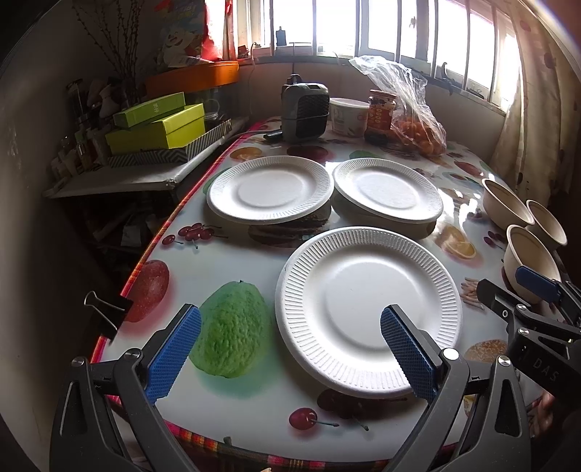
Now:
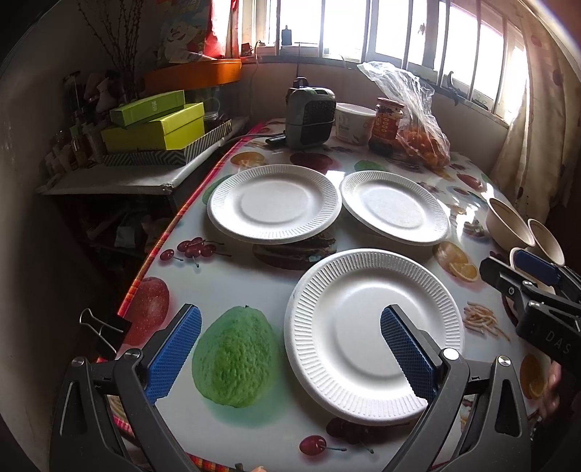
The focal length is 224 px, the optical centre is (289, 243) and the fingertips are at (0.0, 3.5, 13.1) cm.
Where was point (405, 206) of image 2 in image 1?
[399, 189]
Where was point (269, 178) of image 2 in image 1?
[266, 168]
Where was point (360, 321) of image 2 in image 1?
[352, 293]
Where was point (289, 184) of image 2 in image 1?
[285, 172]
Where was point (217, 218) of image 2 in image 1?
[215, 205]
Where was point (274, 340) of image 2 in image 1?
[266, 312]
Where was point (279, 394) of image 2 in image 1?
[269, 364]
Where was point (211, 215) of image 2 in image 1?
[210, 202]
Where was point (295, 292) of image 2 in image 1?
[286, 265]
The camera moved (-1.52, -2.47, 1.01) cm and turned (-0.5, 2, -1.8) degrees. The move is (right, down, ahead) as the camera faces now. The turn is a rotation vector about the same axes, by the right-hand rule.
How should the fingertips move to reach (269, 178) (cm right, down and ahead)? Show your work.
In image 1: (266, 168)
Lens distortion: too large to triangulate
Depth ≈ 33.9 cm
Right of the camera ≈ -3.0 cm
Down from the camera ≈ -10.2 cm
From the fingertips = (right, down, depth) - fingertips = (-3.0, -10.2, 33.9) - (0.0, 3.5, 13.1) = (-3.0, -13.7, 20.8) cm
Between the fingers? no
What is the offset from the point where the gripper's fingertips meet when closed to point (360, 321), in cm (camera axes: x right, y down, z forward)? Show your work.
In image 1: (352, 293)
Lens distortion: too large to triangulate
Depth ≈ 18.6 cm
Right of the camera ≈ 6.4 cm
Down from the camera ≈ 7.0 cm
From the fingertips = (right, down, depth) - fingertips = (6.4, 7.0, 18.6) - (0.0, 3.5, 13.1) = (6.4, 3.5, 5.5) cm
Between the fingers? no
